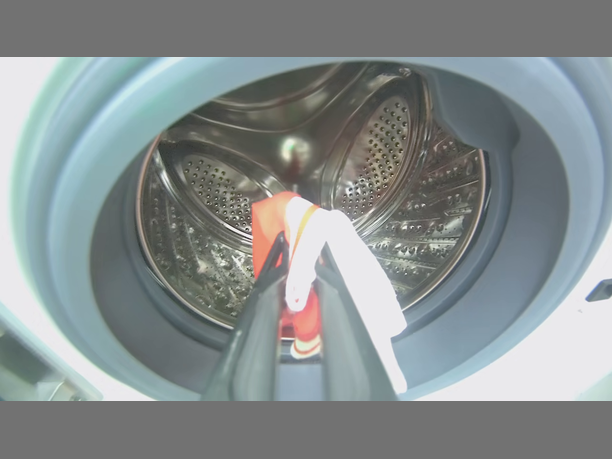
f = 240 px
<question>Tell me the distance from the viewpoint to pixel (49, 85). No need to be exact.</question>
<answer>7 cm</answer>
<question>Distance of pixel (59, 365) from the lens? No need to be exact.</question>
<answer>17 cm</answer>
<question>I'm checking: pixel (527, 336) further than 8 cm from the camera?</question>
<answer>Yep</answer>
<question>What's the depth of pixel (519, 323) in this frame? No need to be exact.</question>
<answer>18 cm</answer>
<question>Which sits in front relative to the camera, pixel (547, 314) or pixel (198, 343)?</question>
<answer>Pixel (547, 314)</answer>
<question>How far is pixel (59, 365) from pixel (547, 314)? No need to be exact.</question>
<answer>36 cm</answer>
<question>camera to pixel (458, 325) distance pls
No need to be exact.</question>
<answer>24 cm</answer>
